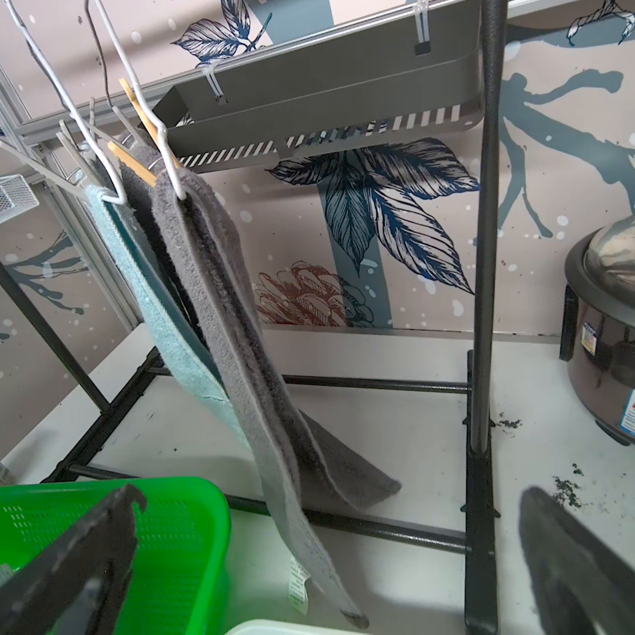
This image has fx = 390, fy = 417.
Operator: Fingertips: closer than 60 centimetres to the light blue towel located at (189,361)?
Robot: Yes.
Operator: L/R offset to the dark grey towel located at (281,443) from the tips? Round it. Say it as you would aloud.
Robot: Left: three centimetres.
Operator: How far must you still advance to be level with the dark grey towel located at (281,443)? Round it. Say it as you would aloud.
Robot: Twelve centimetres.
